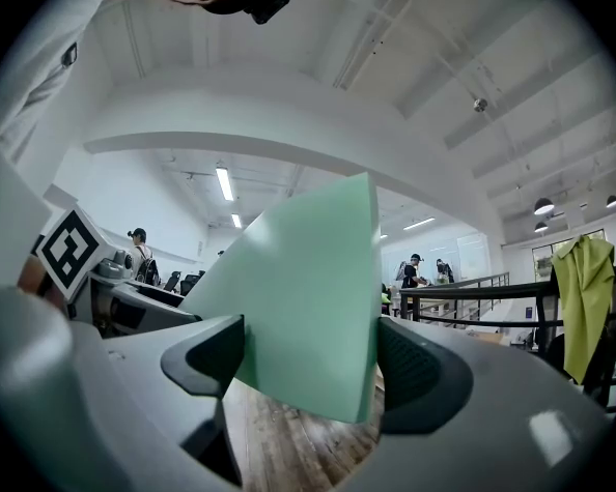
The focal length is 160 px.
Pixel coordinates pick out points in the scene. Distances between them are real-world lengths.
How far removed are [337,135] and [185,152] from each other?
3.041m

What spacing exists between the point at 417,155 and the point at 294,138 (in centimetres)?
189.7

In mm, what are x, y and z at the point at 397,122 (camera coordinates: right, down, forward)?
(1389, -1914, 1820)

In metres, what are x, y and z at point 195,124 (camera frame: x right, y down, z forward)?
(-0.933, -0.986, 0.916)

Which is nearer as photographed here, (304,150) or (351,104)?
(304,150)

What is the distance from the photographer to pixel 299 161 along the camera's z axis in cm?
132.3

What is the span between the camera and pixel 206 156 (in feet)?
8.516

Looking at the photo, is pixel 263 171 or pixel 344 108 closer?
pixel 344 108

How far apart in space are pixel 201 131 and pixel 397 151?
2.125 metres

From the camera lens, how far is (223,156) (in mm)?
2662

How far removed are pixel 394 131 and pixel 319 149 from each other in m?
1.481

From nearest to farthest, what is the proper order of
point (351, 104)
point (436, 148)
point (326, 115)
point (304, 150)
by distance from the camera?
1. point (304, 150)
2. point (326, 115)
3. point (351, 104)
4. point (436, 148)

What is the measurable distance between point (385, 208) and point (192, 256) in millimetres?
7140

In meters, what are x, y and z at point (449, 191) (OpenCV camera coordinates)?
(2.346, -0.898, 1.957)

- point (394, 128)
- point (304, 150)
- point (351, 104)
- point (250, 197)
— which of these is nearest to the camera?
point (304, 150)

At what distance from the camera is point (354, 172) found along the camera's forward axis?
143.7cm

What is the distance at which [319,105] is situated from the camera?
4.447 ft

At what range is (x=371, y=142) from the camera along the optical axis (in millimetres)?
1472

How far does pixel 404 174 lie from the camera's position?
1540 millimetres

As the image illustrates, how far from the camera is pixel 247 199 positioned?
4.415 meters

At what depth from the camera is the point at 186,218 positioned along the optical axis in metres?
4.137

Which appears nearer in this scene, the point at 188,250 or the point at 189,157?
the point at 189,157

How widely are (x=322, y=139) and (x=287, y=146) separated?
1.132 ft
